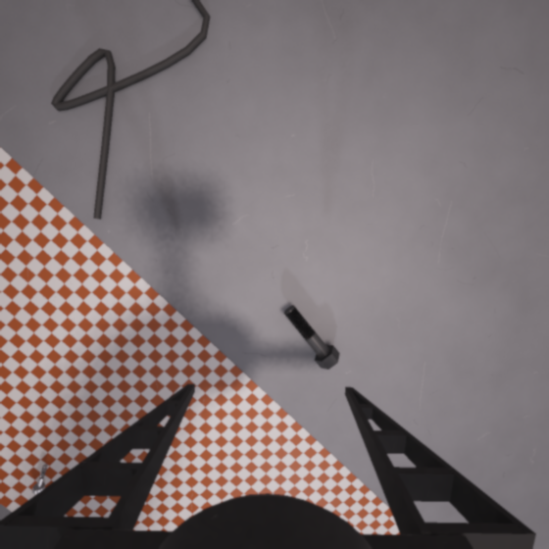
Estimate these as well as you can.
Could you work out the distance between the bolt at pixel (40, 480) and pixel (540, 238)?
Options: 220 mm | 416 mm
416 mm
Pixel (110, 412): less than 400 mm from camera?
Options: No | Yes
Yes
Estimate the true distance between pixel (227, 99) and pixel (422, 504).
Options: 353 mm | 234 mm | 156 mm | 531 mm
353 mm
